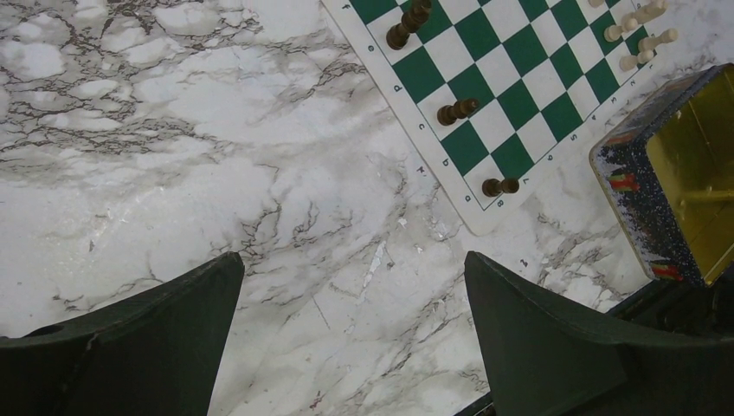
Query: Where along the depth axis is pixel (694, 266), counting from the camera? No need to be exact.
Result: 36 centimeters
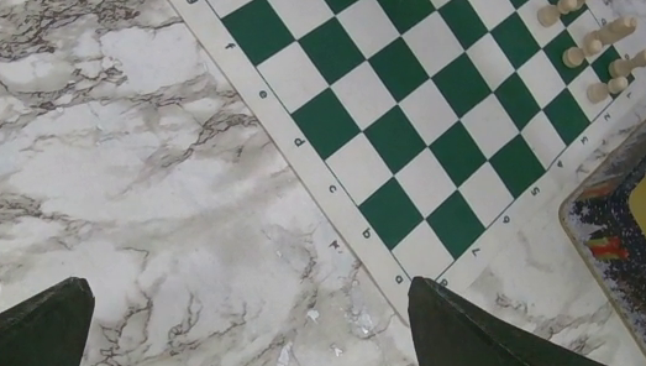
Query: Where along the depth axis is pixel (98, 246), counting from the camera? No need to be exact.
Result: 28 centimeters
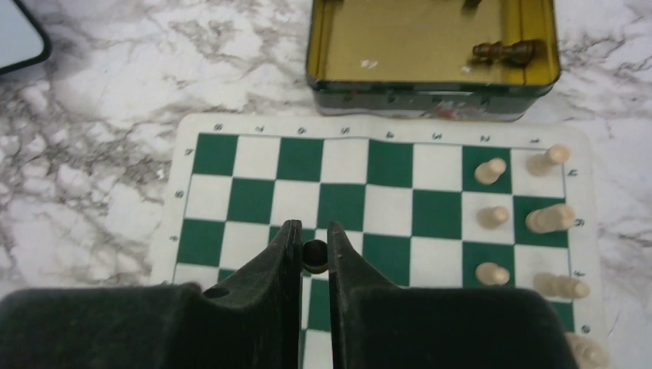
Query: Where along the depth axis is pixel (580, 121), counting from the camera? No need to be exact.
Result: 26 centimeters
